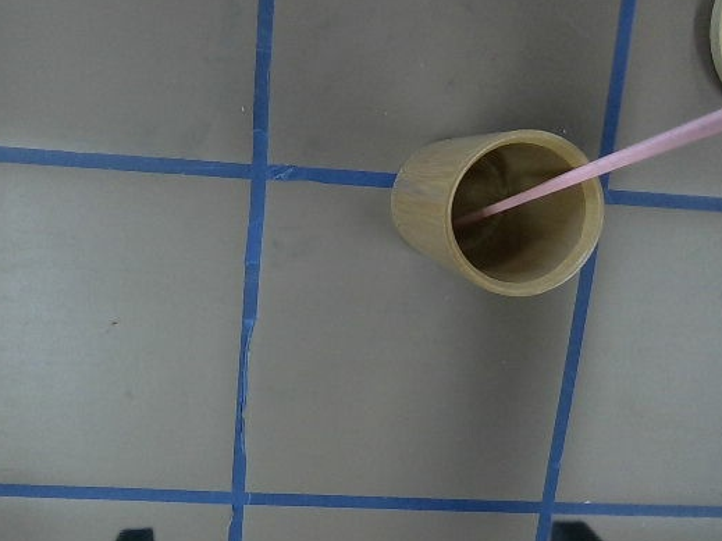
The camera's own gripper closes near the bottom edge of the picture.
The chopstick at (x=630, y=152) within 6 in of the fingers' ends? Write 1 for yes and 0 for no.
0
